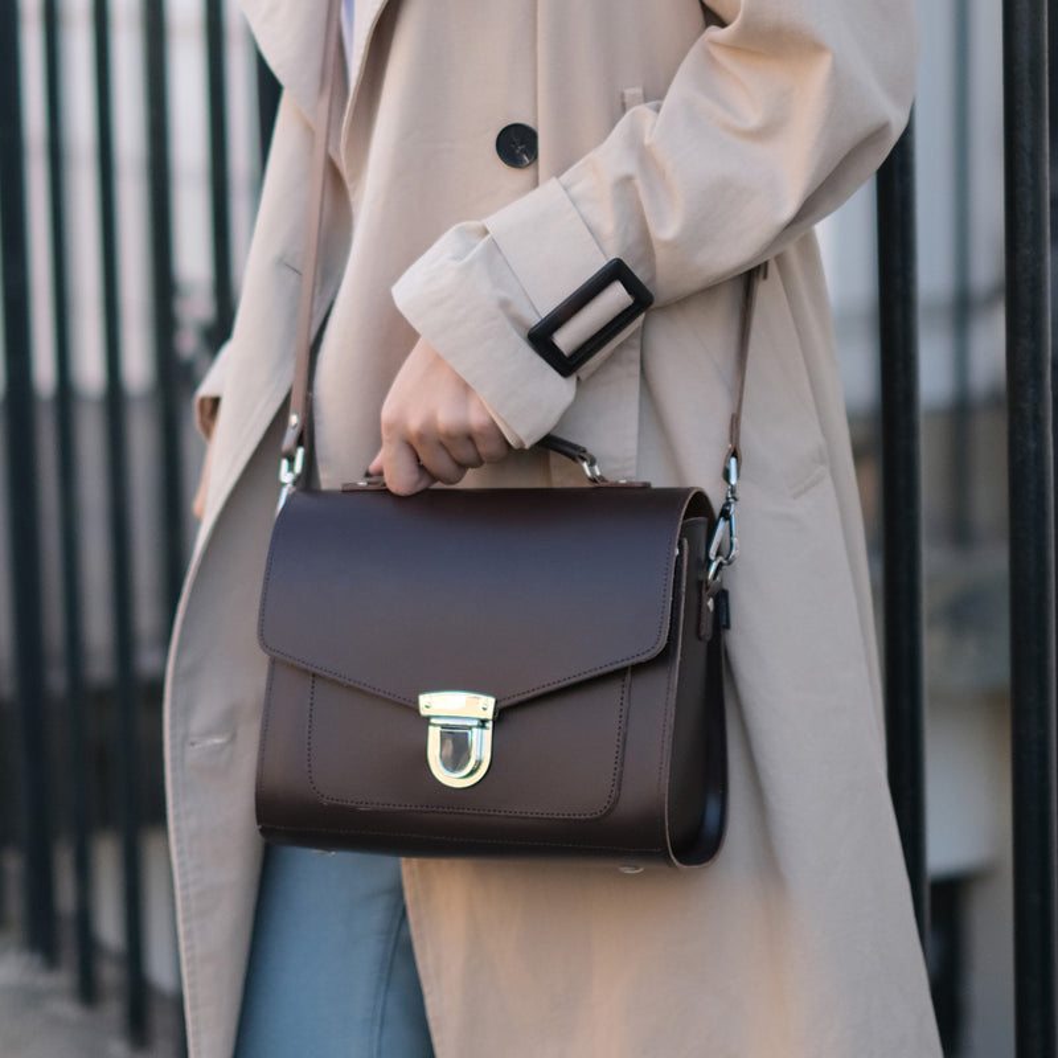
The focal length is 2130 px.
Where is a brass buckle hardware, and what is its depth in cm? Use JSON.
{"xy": [458, 735], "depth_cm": 120.2}
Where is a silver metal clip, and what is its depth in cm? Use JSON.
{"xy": [725, 529], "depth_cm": 122.3}
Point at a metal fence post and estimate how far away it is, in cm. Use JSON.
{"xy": [903, 513], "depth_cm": 139.0}
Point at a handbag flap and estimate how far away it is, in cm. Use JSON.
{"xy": [472, 587], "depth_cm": 122.0}
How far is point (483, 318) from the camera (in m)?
1.213
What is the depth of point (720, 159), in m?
1.208
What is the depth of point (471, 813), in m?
1.196
